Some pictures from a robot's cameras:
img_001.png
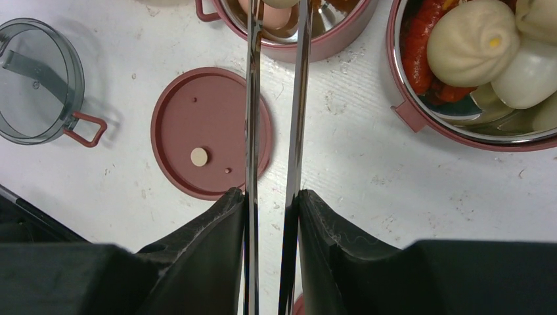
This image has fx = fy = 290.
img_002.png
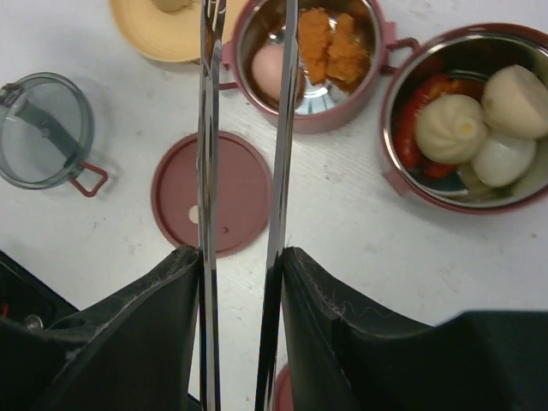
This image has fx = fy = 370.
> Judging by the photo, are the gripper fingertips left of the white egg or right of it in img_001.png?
Left.
